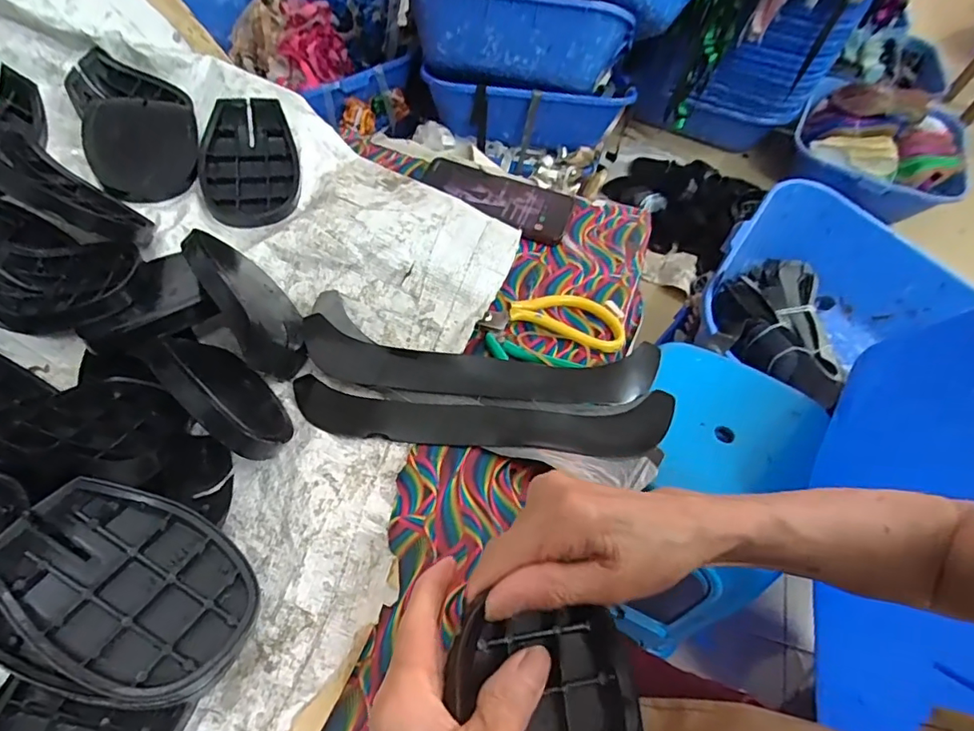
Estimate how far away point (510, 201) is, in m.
0.541
